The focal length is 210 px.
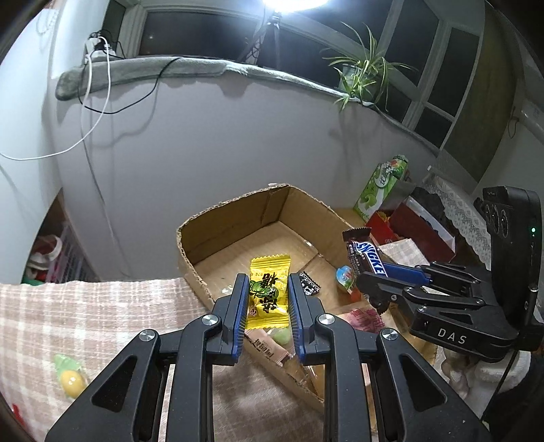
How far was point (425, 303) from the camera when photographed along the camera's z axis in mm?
99

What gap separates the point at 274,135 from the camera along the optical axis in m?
0.522

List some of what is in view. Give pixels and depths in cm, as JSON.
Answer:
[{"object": "checked cloth", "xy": [101, 306], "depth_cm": 14.1}, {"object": "chocolate bar", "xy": [367, 256], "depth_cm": 16.6}, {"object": "small black sweet", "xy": [310, 285], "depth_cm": 22.2}, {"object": "yellow candy packet", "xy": [268, 292], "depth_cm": 11.4}, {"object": "cardboard box", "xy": [235, 221], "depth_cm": 22.4}, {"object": "round foil-topped treat", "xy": [345, 277], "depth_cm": 22.0}]

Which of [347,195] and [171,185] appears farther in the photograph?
[347,195]

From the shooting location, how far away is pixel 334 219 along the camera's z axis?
24.0 centimetres

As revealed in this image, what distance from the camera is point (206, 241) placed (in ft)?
0.666

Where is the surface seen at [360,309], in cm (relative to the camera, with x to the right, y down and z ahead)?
(8.9, 8.0, 17.5)

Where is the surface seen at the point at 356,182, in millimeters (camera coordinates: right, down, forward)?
(349, -174, 765)

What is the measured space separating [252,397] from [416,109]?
7.482ft

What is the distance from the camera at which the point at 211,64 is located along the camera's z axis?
340 millimetres

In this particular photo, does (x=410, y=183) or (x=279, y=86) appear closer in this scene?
(x=279, y=86)

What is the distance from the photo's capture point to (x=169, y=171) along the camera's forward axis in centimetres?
49.2

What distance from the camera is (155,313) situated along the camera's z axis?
0.159 m

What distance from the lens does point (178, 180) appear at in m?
0.520

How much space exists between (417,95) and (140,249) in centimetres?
234.2

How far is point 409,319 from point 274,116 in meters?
0.518

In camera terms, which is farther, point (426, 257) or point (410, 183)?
point (410, 183)

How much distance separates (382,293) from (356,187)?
2.433 feet
